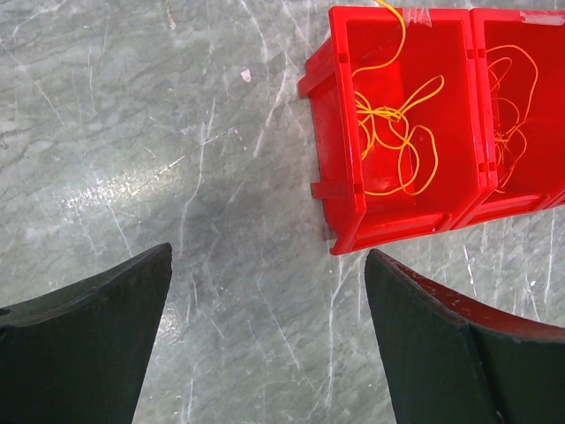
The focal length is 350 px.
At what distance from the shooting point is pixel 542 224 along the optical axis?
15.99 inches

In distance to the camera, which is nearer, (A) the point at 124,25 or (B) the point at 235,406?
(A) the point at 124,25

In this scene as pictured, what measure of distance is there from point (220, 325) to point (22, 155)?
199 millimetres

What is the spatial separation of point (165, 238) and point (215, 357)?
0.111 m

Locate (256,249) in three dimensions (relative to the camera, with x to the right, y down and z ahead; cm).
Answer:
(-2.2, 3.1, 30.3)

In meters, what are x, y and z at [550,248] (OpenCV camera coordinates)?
(0.324, 0.041, 0.411)

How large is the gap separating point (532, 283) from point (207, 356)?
0.380 m

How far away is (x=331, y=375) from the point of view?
330 millimetres

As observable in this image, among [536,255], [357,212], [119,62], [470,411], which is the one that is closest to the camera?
[470,411]

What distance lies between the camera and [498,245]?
1.266ft

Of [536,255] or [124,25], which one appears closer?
[124,25]

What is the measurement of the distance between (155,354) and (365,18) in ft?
0.986

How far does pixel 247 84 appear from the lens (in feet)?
0.966

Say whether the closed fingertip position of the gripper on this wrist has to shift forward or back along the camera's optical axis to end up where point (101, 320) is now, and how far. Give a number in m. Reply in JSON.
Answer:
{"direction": "back", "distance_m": 0.057}

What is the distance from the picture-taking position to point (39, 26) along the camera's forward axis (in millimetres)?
248

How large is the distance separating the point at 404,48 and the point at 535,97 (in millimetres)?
148

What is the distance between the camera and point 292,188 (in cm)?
31.1

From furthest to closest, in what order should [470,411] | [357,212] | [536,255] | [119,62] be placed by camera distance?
[536,255] > [119,62] > [357,212] > [470,411]

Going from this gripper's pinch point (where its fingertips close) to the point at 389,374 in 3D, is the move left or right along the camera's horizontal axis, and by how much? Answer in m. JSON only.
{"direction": "right", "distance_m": 0.042}

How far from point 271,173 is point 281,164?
1.2cm

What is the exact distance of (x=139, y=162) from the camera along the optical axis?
10.69 inches

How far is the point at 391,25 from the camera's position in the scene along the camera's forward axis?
0.812 feet

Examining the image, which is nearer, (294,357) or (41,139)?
(41,139)

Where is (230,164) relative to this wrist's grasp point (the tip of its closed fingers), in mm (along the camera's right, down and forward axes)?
(-37, -60, 144)

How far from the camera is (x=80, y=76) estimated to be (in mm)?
257

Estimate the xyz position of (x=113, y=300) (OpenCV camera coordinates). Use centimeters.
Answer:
(-4.8, 2.5, 9.8)

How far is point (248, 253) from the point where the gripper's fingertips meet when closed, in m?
0.154
